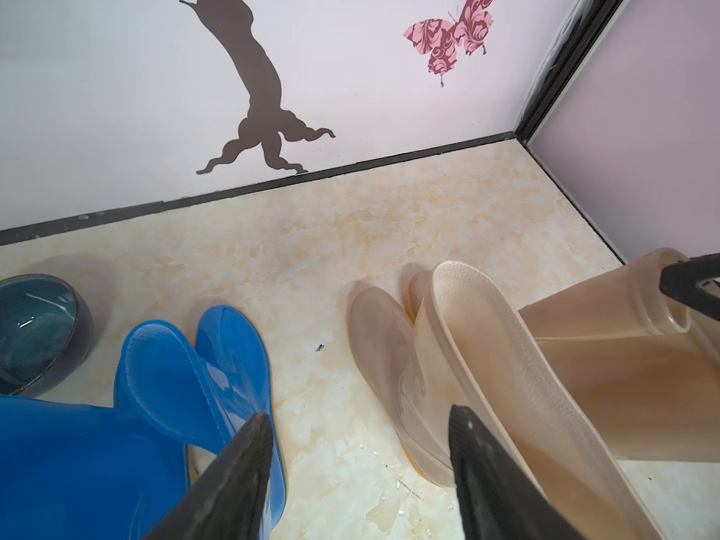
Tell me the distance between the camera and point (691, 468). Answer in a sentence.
Point (691, 468) sits 42.3 cm from the camera.
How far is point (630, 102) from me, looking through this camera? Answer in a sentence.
As far as I can tell, point (630, 102) is 55.7 cm from the camera.
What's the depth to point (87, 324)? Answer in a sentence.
Relative to the camera, point (87, 324) sits at a depth of 36.9 cm.
